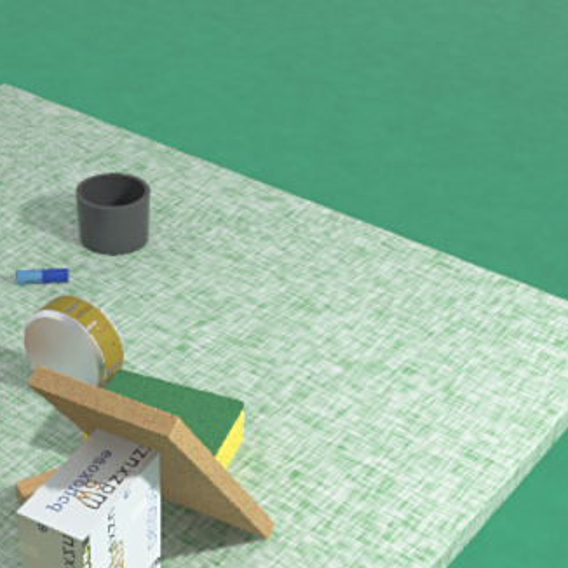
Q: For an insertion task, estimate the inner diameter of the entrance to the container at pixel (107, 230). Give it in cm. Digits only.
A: 6.5
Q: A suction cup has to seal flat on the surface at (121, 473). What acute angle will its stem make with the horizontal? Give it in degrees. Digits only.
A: 90
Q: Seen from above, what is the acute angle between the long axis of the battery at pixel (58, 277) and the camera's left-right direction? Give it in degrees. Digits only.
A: 9
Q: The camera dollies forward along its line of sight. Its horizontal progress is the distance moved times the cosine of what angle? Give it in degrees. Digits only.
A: 33
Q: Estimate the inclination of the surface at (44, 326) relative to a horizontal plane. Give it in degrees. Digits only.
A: 89
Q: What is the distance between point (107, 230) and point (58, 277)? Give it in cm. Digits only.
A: 7.3
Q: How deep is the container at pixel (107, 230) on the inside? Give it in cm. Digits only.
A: 5.0
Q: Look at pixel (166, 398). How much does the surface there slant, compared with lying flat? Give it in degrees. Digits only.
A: 0
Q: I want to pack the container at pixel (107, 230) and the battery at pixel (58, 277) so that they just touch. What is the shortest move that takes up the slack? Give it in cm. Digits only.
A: 5.0
